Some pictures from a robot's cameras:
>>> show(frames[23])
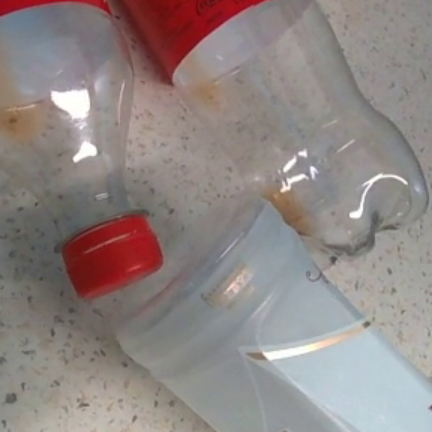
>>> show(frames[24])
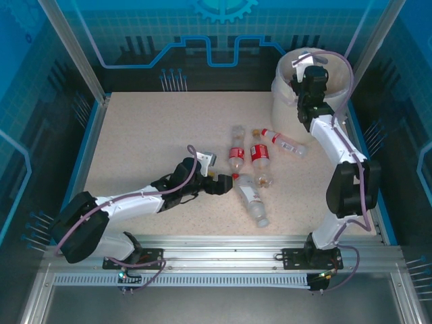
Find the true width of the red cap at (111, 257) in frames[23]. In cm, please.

2.0

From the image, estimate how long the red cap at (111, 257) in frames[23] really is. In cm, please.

2.8

